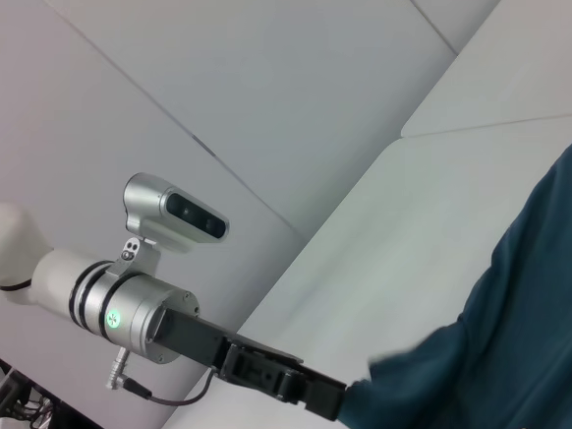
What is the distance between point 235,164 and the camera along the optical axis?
89.5cm

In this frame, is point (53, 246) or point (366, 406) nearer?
point (366, 406)

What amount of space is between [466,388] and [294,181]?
20.81 inches

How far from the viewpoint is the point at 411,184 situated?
0.750m

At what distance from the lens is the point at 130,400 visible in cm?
83.9

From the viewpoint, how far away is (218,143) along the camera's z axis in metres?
0.885

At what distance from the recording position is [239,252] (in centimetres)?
90.9

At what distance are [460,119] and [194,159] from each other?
0.379 meters

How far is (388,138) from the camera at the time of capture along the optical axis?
961 mm

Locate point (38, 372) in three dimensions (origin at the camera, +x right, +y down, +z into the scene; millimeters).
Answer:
(-325, 208, 797)

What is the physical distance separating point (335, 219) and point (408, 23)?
1.136ft

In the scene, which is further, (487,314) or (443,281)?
(443,281)

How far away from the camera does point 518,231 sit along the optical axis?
1.635 feet

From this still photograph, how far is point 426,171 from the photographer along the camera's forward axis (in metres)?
0.745

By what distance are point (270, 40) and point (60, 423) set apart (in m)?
1.250

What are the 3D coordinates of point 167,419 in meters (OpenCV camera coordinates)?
(-0.167, 0.289, 0.848)

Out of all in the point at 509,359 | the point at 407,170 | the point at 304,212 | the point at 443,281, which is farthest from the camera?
the point at 304,212
